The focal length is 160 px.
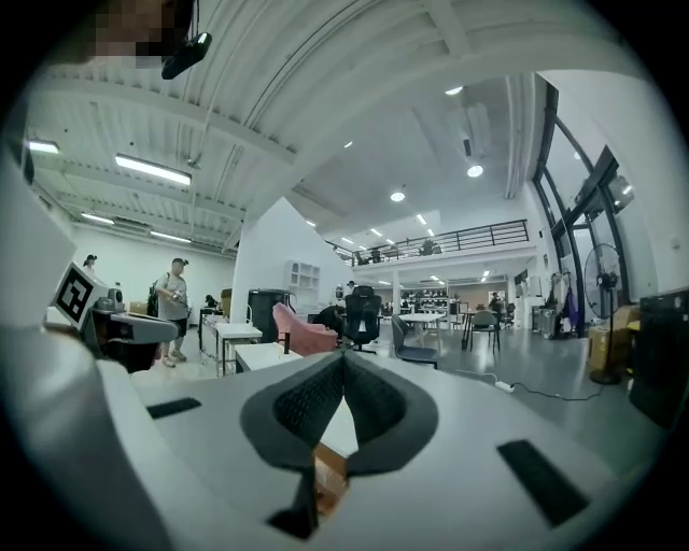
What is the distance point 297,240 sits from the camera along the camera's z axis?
416.2cm

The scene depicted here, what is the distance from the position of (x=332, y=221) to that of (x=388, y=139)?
5461mm

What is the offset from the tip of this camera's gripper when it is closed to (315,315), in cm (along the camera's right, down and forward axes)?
(-67.7, 97.9, 369.5)

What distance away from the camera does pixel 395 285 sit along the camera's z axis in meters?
6.318

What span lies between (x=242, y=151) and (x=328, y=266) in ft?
12.528

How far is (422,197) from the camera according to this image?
612.9cm

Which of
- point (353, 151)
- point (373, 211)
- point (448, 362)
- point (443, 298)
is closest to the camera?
point (448, 362)

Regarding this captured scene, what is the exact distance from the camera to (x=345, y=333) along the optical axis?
231.4 centimetres

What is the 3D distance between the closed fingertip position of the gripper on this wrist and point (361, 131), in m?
1.607

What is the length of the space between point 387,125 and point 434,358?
5.354m

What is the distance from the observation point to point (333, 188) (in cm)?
644.8

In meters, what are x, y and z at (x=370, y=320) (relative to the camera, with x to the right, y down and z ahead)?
(0.379, 0.674, 2.252)

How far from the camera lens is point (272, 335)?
2.250 metres

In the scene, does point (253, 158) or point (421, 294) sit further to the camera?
point (421, 294)

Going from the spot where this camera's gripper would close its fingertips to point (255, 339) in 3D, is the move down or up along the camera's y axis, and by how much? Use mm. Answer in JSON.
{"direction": "down", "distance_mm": 752}

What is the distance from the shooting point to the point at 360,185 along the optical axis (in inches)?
241.14

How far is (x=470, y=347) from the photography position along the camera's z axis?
2.444 meters

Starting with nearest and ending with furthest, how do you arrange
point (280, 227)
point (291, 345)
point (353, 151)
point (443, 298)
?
1. point (291, 345)
2. point (280, 227)
3. point (353, 151)
4. point (443, 298)

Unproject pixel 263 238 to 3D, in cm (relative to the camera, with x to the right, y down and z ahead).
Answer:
(-180.6, -77.4, 335.4)

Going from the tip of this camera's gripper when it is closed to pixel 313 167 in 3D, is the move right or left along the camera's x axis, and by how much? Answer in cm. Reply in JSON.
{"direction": "left", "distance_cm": 31.8}

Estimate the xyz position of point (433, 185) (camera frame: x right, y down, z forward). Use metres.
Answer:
(3.498, -3.446, 5.465)

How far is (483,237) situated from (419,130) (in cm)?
404.2

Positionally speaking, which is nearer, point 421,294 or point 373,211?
point 421,294

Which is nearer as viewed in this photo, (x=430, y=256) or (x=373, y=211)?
(x=430, y=256)

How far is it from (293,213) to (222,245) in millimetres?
2510

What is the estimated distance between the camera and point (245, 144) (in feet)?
4.042

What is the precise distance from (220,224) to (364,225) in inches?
262.28
